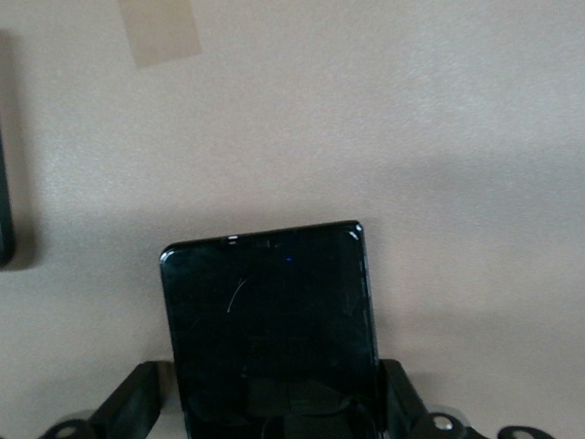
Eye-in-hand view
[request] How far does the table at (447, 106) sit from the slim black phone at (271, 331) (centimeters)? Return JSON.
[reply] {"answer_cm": 10.0}
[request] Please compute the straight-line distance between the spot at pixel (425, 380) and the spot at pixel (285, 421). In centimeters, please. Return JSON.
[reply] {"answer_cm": 5.5}
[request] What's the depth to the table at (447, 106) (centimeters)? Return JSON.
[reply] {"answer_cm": 13.3}
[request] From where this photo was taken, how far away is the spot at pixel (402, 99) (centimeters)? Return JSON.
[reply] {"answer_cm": 13.3}
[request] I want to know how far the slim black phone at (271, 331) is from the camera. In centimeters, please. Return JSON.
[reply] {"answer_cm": 12.8}
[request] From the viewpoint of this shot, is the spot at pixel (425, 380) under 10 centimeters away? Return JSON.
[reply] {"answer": false}
